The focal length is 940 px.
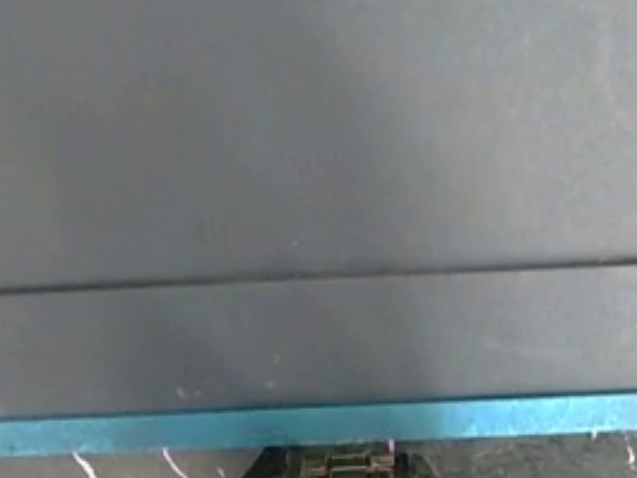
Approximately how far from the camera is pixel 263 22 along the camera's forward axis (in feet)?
0.316

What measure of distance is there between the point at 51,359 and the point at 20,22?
3.6 cm

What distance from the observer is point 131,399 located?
10.8 cm

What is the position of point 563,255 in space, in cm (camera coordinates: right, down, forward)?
(2.6, 0.2, 10.0)

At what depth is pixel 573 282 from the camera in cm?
10.0

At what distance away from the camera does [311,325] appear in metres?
0.104

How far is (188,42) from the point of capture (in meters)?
0.097

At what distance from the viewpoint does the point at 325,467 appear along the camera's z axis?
0.511 feet

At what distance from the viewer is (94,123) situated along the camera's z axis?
100mm

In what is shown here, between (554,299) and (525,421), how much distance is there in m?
0.015

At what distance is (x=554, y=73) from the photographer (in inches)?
3.75

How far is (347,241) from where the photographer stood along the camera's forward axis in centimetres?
10.1

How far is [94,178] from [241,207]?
0.052 feet

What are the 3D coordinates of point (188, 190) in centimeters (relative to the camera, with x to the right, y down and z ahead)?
(-1.4, -0.5, 10.1)

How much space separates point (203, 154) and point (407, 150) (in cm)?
2.1

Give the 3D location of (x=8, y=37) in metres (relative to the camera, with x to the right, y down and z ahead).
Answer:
(-0.031, -0.020, 0.099)

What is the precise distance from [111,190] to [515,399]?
0.050 meters
